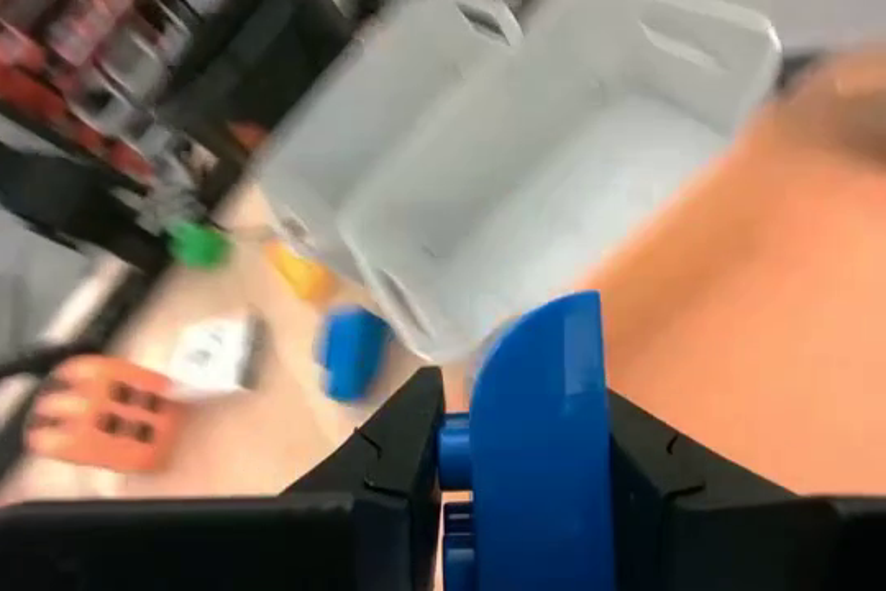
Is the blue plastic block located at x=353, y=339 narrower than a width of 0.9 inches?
no

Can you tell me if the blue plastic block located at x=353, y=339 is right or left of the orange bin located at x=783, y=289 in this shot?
left

